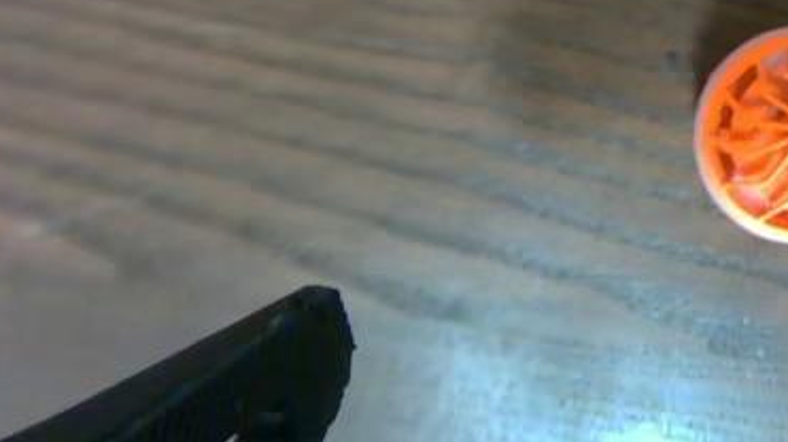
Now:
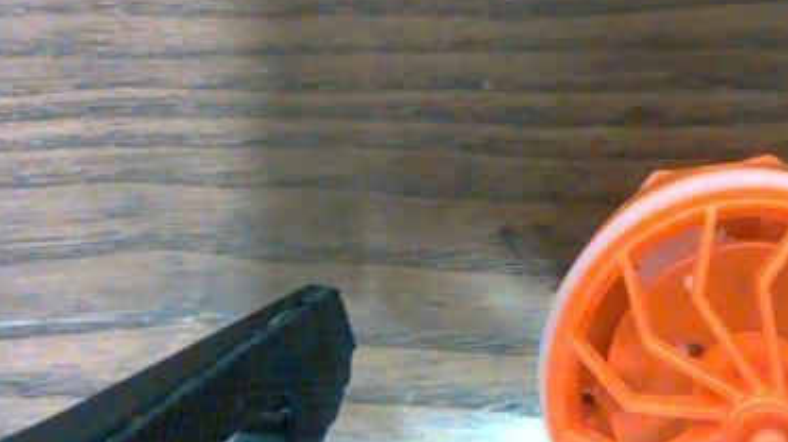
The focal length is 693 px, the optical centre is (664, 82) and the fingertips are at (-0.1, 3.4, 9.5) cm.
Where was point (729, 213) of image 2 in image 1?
out of view
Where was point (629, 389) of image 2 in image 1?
[750, 117]
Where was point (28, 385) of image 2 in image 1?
[385, 82]
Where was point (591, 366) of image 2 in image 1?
[732, 106]
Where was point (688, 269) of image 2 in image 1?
out of view
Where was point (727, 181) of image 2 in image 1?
out of view
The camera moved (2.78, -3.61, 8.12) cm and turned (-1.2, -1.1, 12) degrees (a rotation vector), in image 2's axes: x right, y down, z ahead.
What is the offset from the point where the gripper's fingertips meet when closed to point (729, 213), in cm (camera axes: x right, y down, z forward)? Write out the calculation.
Match in image 1: out of view, so can't triangulate
Depth ≈ 8.5 cm
Right of the camera = (x − centre x) × depth ÷ focal length = (729 − 664) × 8.5 ÷ 693 = 0.8 cm
Down from the camera = (y − centre y) × depth ÷ focal length = (213 − 82) × 8.5 ÷ 693 = 1.6 cm
Offset = (right, down, depth) − fingertips = (0.8, 1.6, 8.5) − (-0.1, 3.4, 9.5) = (0.9, -1.8, -1.0) cm
Between the fingers? no
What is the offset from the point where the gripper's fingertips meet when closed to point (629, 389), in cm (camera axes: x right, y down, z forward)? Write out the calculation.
Match in image 1: (750, 117)
Lens distortion: small
Corrected for the turn = (750, 117) rotated by (1.2, 1.1, -12) degrees = (767, 83)
Disparity in y = 83 − 389 = -306 px
Pixels from centre = 83 − 82 = 1 px
Depth = (focal length × move down − pixels from centre × move ahead) ÷ disparity = (693 × (-3.61) − 1 × 8.12) ÷ (-306) = (-2501.73 − 8.12) ÷ (-306) = -2509.85 ÷ (-306) = 8.2 cm
Right of the camera = (x − centre x) × depth ÷ focal length = (629 − 664) × 8.2 ÷ 693 = -0.4 cm
Down from the camera = (y − centre y) × depth ÷ focal length = (389 − 82) × 8.2 ÷ 693 = 3.6 cm
Offset = (right, down, depth) − fingertips = (-0.4, 3.6, 8.2) − (-0.1, 3.4, 9.5) = (-0.3, 0.2, -1.3) cm
Between the fingers? yes
